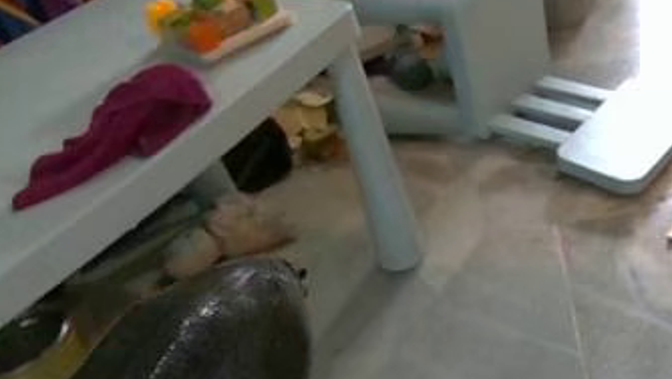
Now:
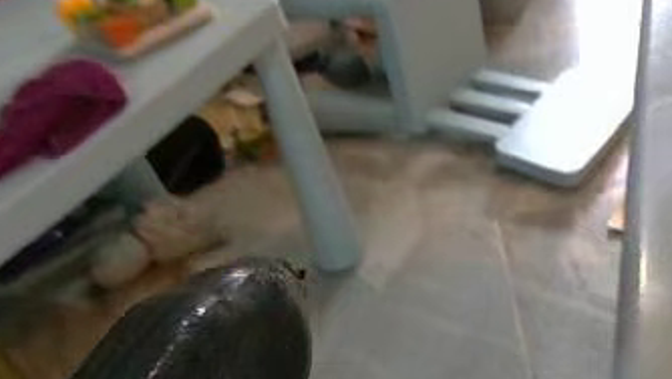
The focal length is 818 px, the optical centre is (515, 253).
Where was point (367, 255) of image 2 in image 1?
[427, 256]
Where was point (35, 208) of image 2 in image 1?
[123, 206]
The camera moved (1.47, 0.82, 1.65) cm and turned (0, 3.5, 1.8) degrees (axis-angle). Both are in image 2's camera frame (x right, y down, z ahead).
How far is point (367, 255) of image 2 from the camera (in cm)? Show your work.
Match in image 1: (427, 256)
Lens distortion: small
With the camera's turn undone = (427, 256) rotated by (0, -3.5, -1.8) degrees = (376, 260)
Disparity in x = 376 − 367 = 9 px, too small to triangulate
Depth ≈ 127.4 cm
